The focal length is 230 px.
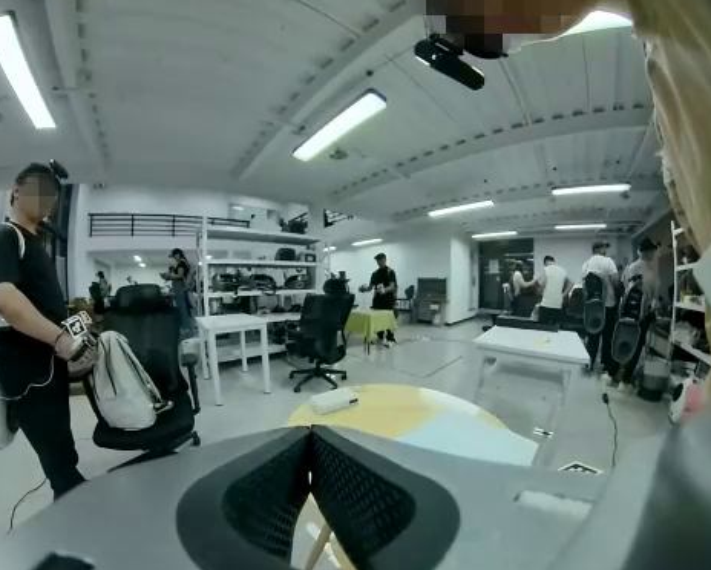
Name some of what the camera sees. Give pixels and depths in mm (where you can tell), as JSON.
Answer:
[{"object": "table", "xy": [389, 406], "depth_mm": 624}, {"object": "person", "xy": [31, 330]}]

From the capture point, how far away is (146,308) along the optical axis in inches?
38.85

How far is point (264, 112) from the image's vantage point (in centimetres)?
188.3

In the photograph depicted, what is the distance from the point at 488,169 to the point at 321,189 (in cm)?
260.8

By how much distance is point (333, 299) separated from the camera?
6.750ft

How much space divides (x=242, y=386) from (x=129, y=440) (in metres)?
1.51

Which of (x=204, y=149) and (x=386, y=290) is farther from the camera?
(x=386, y=290)

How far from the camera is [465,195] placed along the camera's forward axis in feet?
13.67

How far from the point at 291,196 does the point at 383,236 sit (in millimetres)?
2924

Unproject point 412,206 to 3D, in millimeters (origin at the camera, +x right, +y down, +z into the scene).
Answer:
(1206, -1629, 4782)

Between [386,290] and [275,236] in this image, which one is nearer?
[275,236]

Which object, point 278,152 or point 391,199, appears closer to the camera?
point 278,152

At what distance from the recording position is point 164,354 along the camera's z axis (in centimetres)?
97.3

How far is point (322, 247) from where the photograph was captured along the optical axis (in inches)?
148.53

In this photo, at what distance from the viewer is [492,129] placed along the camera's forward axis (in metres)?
2.27

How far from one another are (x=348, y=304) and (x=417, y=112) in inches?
79.69

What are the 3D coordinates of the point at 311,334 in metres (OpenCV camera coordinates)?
(-0.405, 0.471, 2.119)

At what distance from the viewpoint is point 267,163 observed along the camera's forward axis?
2.81m
